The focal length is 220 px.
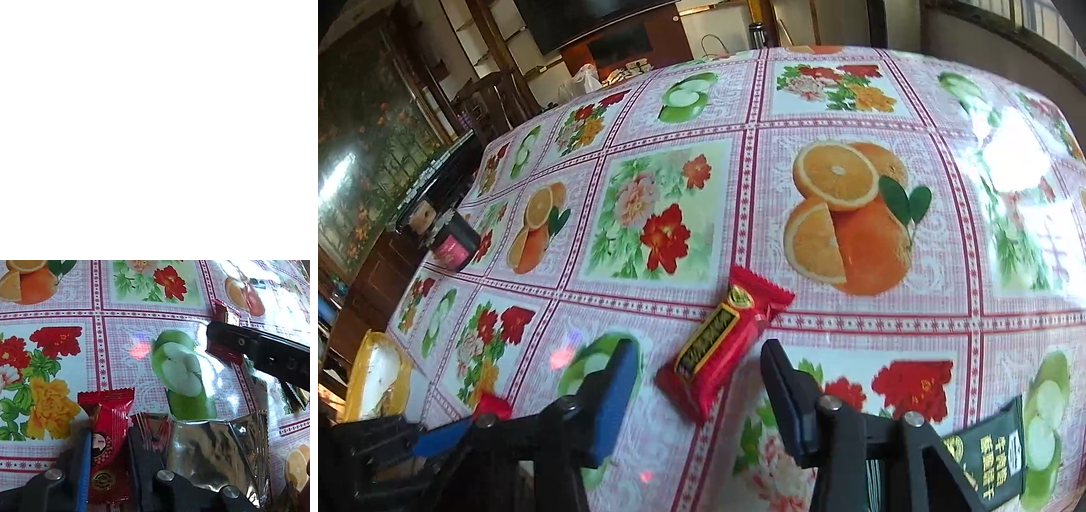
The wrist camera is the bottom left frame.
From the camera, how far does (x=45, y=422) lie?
118 millimetres

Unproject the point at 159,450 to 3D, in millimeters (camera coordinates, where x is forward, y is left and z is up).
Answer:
(114, -3, -34)

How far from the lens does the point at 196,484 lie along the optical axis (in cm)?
10.8

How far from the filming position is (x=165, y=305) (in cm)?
19.4

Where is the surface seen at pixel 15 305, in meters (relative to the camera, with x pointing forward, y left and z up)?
(0.148, 0.116, 0.071)

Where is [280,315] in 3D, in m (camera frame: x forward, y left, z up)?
(0.249, -0.176, 0.091)

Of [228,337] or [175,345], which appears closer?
[228,337]

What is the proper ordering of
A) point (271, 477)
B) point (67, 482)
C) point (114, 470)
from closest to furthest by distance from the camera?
point (67, 482)
point (114, 470)
point (271, 477)

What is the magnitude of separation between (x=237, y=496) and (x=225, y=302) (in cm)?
20.3

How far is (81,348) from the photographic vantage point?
0.149m

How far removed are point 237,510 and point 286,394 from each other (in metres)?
0.182

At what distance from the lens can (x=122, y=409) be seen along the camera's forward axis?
0.392 ft

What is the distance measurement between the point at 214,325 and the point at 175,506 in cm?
15.7

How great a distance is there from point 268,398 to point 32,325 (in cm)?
21.8

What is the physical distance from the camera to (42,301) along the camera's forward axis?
0.157 meters

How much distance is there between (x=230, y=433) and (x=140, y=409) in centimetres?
6.0

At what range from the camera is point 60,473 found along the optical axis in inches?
2.89

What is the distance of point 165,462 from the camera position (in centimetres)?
10.9

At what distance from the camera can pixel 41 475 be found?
0.069 m

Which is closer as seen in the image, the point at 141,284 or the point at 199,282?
the point at 141,284

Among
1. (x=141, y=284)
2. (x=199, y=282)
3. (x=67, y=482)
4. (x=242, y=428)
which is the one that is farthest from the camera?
(x=199, y=282)

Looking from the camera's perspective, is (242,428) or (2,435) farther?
(242,428)
